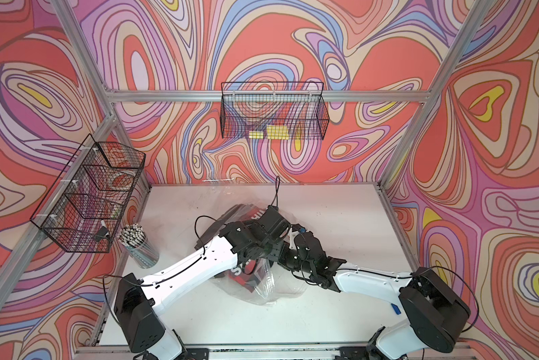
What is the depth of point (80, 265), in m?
0.805
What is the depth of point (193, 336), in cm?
83.4
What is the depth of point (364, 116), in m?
1.009
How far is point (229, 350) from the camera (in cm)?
78.0
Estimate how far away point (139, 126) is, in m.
1.022
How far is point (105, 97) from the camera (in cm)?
89.7
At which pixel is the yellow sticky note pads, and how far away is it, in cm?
(273, 133), 84.7 cm
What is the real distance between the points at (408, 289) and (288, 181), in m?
0.856
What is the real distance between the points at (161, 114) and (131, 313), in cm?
79.4
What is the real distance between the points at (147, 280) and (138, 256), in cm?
49.8
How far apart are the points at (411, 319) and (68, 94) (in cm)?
105.9
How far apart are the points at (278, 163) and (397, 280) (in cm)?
79.3
